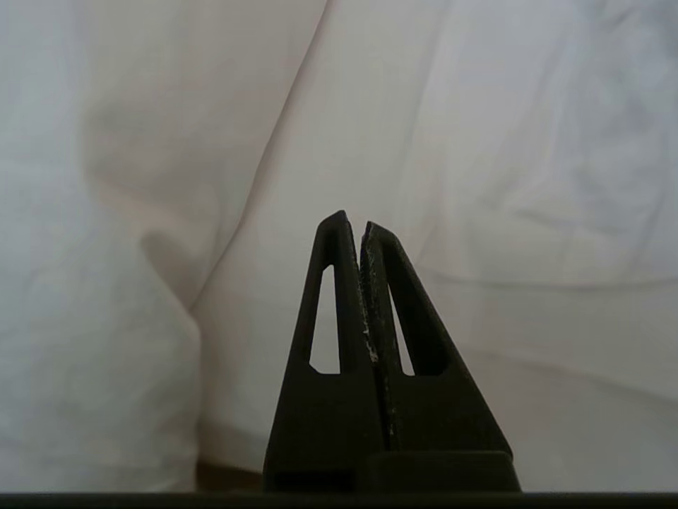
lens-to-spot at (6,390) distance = 6.1 inches
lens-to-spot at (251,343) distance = 7.8 inches
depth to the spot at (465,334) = 7.3 inches
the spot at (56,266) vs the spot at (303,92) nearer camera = the spot at (56,266)
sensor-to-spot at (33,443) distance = 6.1 inches
